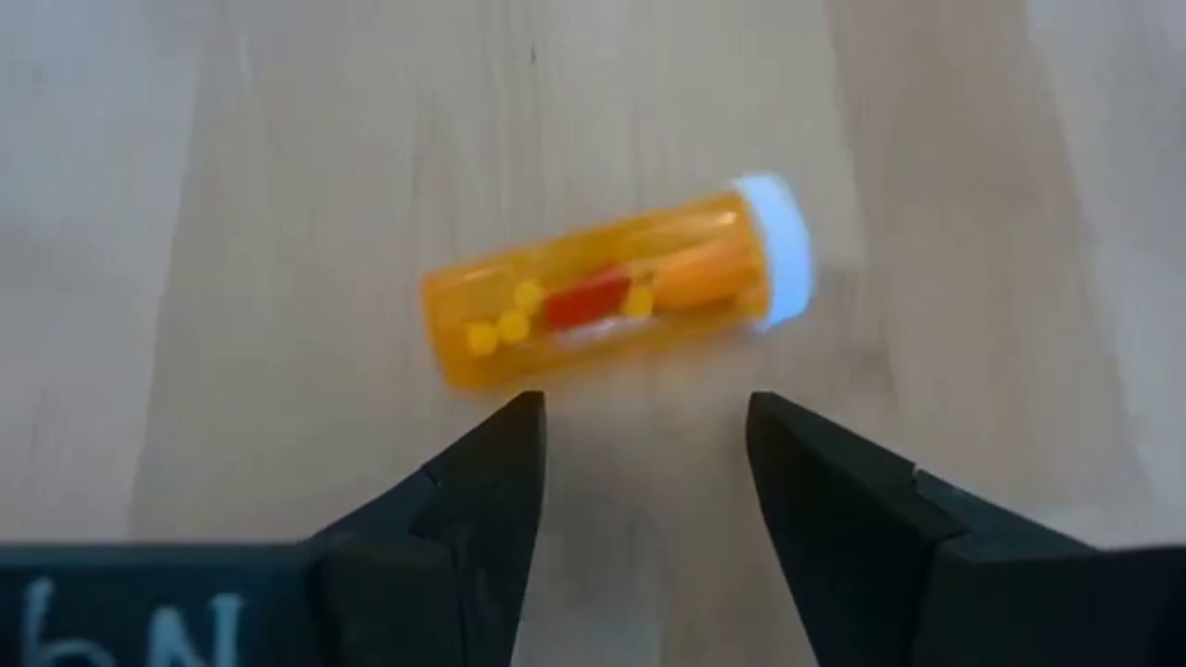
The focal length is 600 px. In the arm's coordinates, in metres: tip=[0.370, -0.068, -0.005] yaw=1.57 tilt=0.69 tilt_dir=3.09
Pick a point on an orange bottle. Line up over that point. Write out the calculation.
Orange bottle: at (612, 288)
Going straight down, the gripper lands at: (647, 433)
Offset right in the image: about -0.007 m
Offset up in the image: about 0.021 m
Image right, in the arm's axes = (cos(yaw), sin(yaw)) = (cos(1.57), sin(1.57)) = (0.001, 1.000)
Image up, in the arm's axes = (-sin(yaw), cos(yaw)) = (-1.000, 0.001)
Move = offset right * image right + offset up * image up = -0.007 * (0.001, 1.000) + 0.021 * (-1.000, 0.001) = (-0.021, -0.007) m
Target = tip + move = (0.370, -0.068) + (-0.021, -0.007) = (0.349, -0.075) m
Distance to move = sqrt((-0.021)^2 + (-0.007)^2) = 0.022 m
Already lined up (within 0.02 m)? 0.022 >= 0.02, so no
